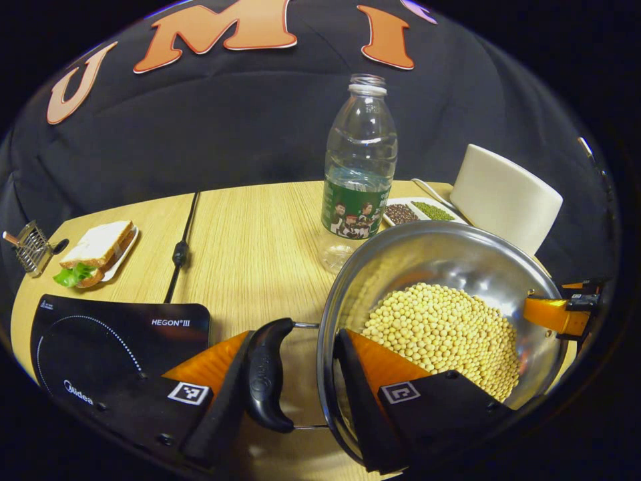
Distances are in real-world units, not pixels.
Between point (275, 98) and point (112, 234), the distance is 408 mm.
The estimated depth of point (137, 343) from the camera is 97 mm.
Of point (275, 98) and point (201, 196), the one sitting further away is point (201, 196).
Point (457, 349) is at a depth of 148 mm.
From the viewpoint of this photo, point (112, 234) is 206 mm away.
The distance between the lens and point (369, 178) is 171 mm.
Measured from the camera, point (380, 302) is 198 mm away.
